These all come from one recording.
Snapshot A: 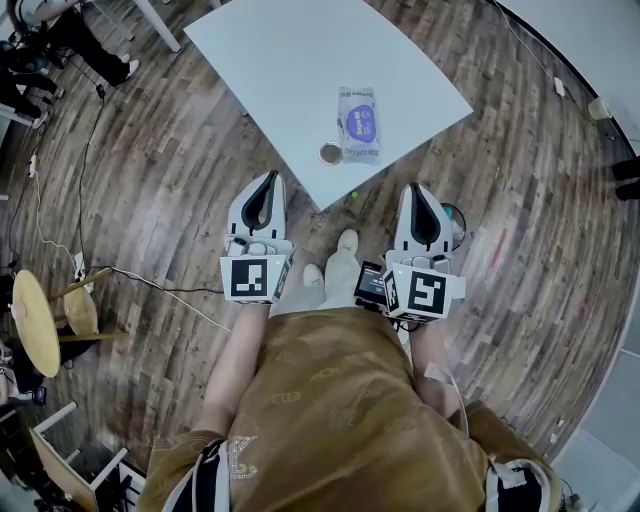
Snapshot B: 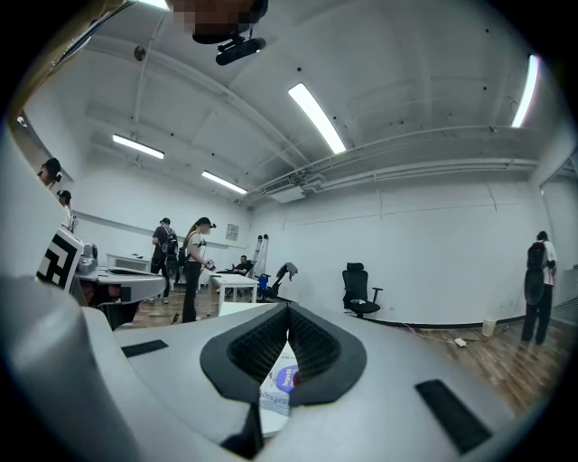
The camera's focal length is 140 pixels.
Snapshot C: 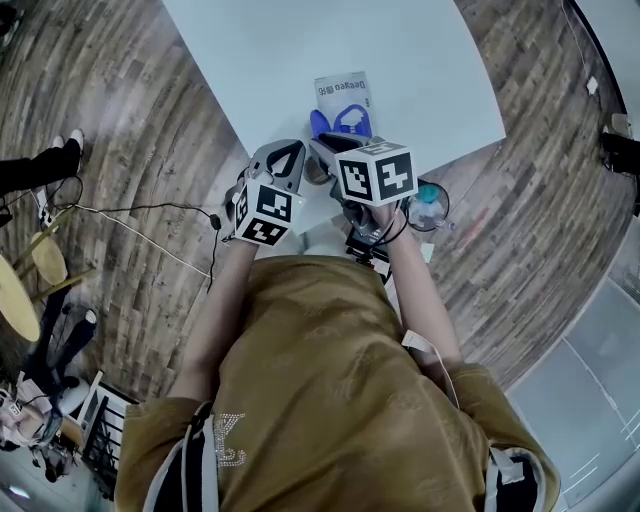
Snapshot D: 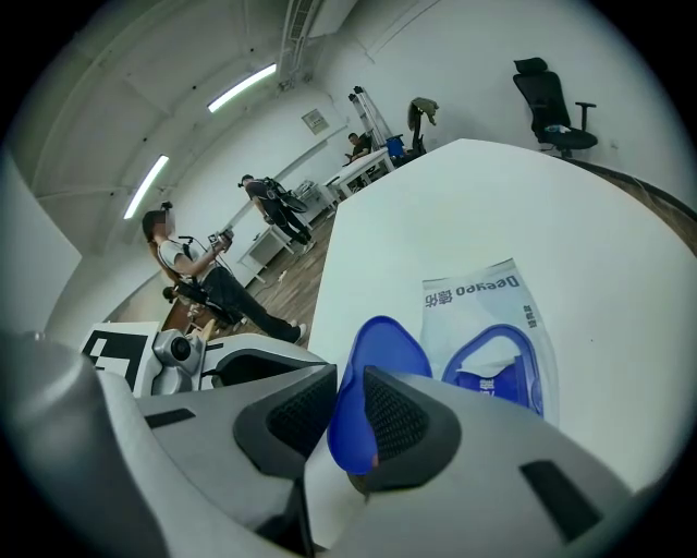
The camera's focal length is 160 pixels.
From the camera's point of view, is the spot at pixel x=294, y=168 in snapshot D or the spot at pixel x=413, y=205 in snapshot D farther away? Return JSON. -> {"answer": "spot at pixel x=294, y=168 in snapshot D"}
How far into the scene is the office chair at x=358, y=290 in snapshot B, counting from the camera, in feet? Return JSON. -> {"answer_ft": 7.4}
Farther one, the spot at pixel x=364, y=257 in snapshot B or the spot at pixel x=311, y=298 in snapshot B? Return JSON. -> {"answer": "spot at pixel x=311, y=298 in snapshot B"}
